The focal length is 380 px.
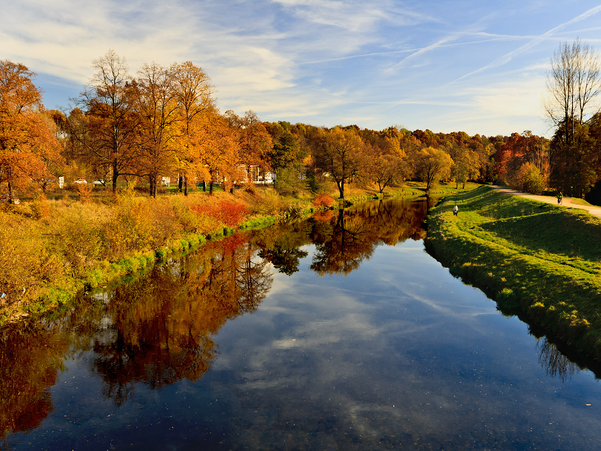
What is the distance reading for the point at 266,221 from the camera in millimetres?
48466

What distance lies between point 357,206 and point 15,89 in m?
51.8

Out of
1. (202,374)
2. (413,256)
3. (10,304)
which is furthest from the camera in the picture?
(413,256)

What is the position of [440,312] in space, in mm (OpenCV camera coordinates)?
(6940, 4330, 18515)

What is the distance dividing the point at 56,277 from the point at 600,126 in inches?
2227

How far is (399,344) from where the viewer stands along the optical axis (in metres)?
15.1

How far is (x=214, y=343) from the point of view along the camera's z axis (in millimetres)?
15624

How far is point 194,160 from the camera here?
145 ft

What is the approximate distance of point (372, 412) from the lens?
1076cm

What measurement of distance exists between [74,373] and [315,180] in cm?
5472

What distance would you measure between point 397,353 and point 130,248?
2051 cm

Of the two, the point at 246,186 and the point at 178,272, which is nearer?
the point at 178,272

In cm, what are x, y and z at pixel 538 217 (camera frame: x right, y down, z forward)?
(1939, -69, 2999)

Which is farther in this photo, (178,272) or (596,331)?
(178,272)

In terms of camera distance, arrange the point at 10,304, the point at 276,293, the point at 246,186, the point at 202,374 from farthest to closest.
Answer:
1. the point at 246,186
2. the point at 276,293
3. the point at 10,304
4. the point at 202,374

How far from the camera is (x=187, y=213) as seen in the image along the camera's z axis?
36.4 m

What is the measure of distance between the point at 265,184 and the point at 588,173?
4853 centimetres

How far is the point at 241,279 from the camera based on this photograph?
2479 centimetres

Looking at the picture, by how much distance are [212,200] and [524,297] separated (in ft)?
112

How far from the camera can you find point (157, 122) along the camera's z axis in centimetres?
4261

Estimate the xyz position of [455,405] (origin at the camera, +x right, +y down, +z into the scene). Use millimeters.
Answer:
(4554, 5276, 10895)

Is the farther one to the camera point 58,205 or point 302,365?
point 58,205

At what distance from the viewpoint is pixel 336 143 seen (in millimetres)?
67787
